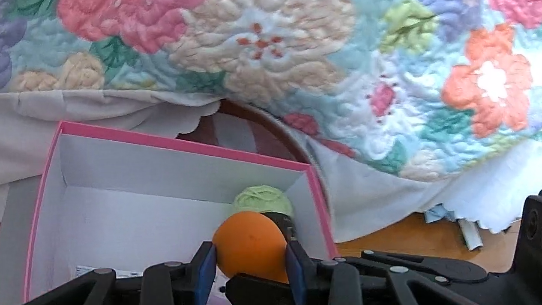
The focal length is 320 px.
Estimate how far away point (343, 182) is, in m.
0.406
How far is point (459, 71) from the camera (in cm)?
29.7
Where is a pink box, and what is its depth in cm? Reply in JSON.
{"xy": [123, 200], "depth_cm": 36.1}
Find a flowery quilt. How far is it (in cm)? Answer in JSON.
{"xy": [420, 41], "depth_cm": 26.7}
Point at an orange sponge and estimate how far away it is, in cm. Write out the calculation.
Position in the image: (249, 243)
Edges: (250, 211), (250, 274)
Apparent size = 274 - 211 = 63 px
Actual size ≈ 3.2 cm
Distance = focal length × actual size / apparent size = 320 × 3.2 / 63 = 16.3 cm
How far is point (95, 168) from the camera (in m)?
0.319
